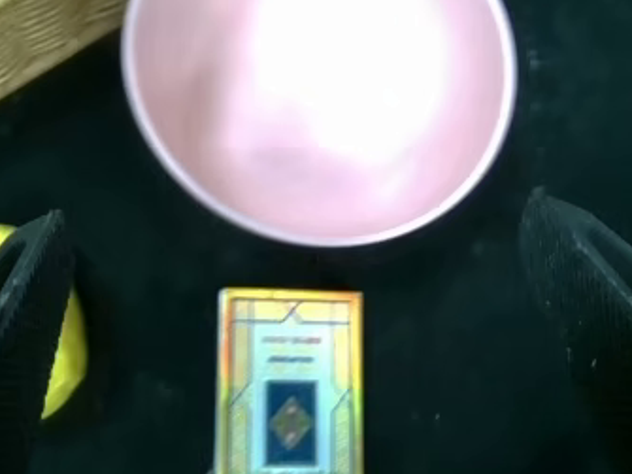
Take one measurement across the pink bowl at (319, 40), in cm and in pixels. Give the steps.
Actual size ≈ 14.9 cm
Edges: (125, 75), (515, 75)
Size in pixels = 515 - 125 = 390 px
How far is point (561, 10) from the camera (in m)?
0.323
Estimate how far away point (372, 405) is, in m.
0.270
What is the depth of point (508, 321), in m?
0.285
